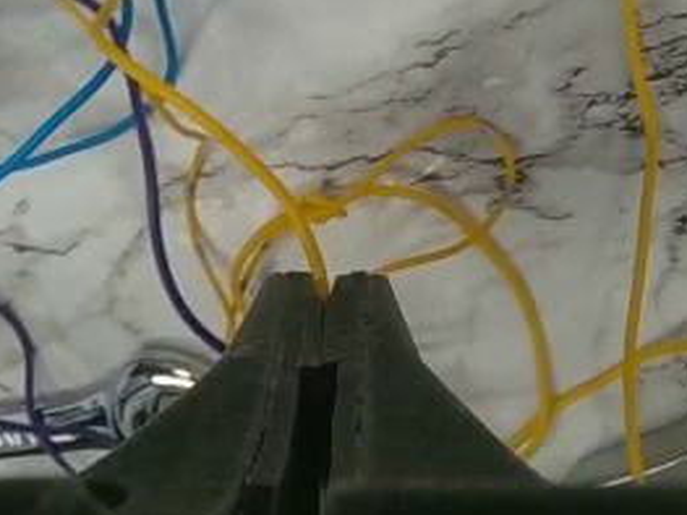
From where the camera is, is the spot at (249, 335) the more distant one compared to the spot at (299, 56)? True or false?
false
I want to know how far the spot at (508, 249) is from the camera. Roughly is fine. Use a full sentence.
Seen from the camera, the spot at (508, 249) lies at a depth of 18 cm.
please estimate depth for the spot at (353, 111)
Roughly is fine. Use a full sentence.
The spot at (353, 111) is at a depth of 18 cm.
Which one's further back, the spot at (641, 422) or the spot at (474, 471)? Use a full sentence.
Of the spot at (641, 422) and the spot at (474, 471), the one with the larger depth is the spot at (641, 422).
